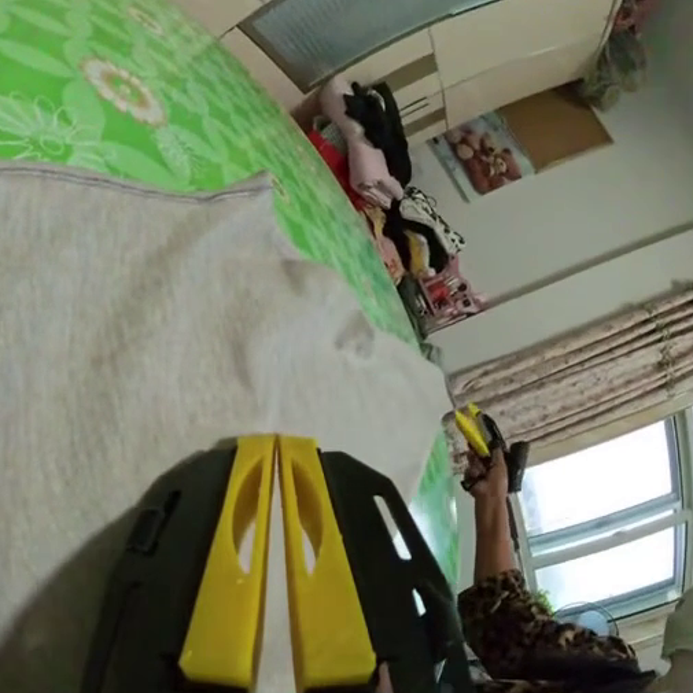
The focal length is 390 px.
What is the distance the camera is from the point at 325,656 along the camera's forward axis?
0.174 ft

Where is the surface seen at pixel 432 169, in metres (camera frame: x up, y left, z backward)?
(1.357, -0.688, -2.859)

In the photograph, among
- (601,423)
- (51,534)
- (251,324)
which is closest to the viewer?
(51,534)

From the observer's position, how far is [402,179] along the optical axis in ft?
6.384

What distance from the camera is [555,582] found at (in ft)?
9.664

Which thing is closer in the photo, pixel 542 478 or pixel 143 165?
pixel 143 165

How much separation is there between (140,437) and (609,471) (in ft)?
11.978

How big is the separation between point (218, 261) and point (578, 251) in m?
3.089

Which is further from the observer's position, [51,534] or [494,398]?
[494,398]

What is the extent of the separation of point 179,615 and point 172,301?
169mm

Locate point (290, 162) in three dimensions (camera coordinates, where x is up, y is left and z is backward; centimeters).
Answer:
(36.8, 9.6, -73.4)

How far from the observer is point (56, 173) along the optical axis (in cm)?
15.5

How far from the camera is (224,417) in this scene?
0.206m

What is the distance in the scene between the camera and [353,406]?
0.405 meters

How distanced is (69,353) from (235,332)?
125 mm

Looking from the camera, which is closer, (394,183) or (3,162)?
(3,162)

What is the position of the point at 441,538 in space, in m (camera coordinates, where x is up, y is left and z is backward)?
(-0.327, -0.181, -0.622)

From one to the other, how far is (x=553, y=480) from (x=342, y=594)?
141.52 inches

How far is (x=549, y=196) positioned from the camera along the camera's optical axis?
266.1cm

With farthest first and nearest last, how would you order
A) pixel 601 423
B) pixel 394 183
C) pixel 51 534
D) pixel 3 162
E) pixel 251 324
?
pixel 601 423 → pixel 394 183 → pixel 251 324 → pixel 3 162 → pixel 51 534

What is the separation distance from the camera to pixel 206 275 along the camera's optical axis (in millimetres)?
235

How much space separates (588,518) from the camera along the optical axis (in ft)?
9.616

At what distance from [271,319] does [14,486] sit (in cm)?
21.0
